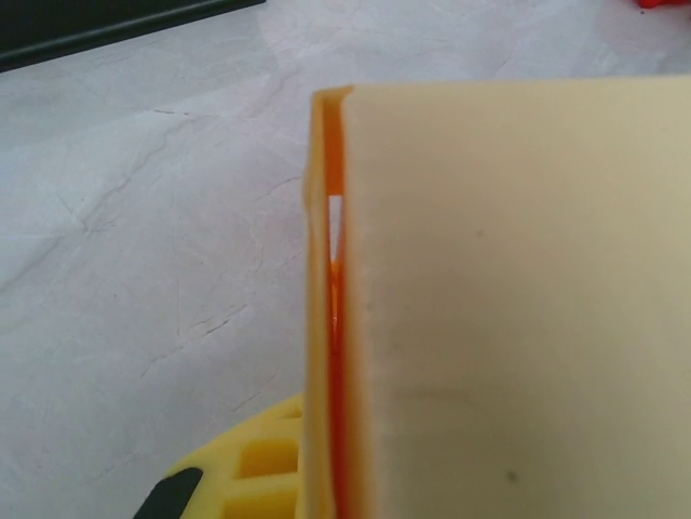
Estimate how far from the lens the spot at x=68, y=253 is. ~0.159 metres
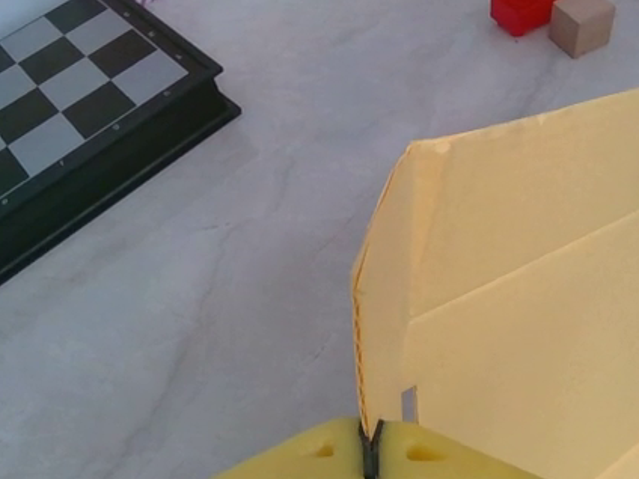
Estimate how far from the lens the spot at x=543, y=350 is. ~0.152 metres
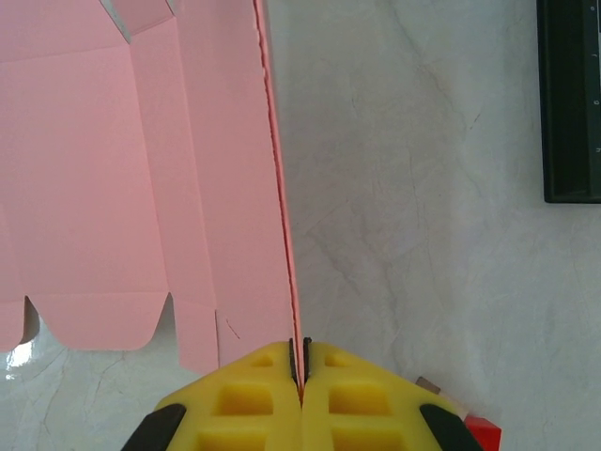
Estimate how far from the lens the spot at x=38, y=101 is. ~0.221 metres
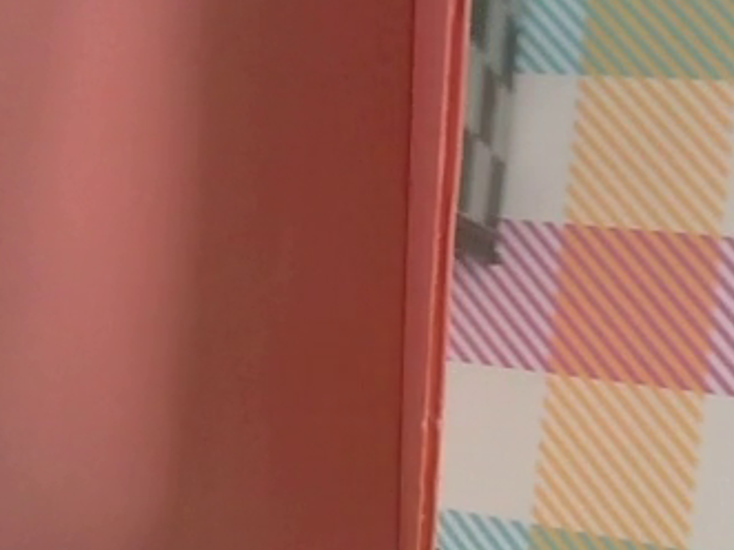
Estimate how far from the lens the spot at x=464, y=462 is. ~0.514 metres
